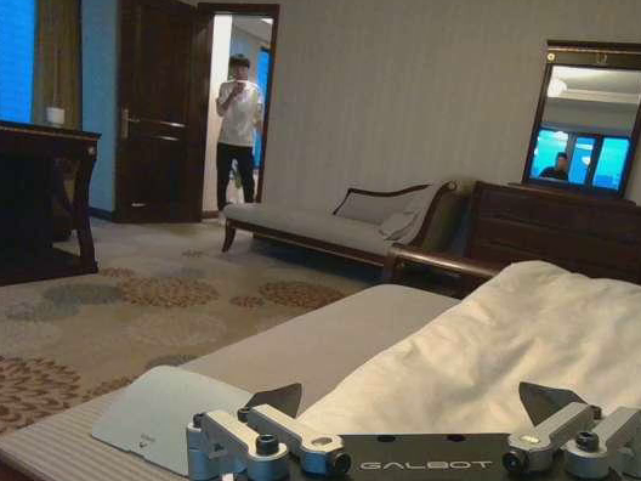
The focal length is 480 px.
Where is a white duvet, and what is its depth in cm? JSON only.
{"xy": [624, 344], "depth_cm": 90.9}
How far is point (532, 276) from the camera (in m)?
1.47
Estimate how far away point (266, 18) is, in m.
4.23
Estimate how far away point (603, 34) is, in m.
3.20
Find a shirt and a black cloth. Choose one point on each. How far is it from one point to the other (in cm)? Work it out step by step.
Shirt: at (244, 112), depth ~ 429.1 cm
Black cloth: at (228, 152), depth ~ 440.9 cm
Gap in the image plane ~ 37.5 cm
Depth gap = 440.9 - 429.1 = 11.8 cm
Straight-line distance = sqrt(gap in the image plane**2 + depth gap**2) = sqrt(37.5**2 + 11.8**2) = 39.3 cm
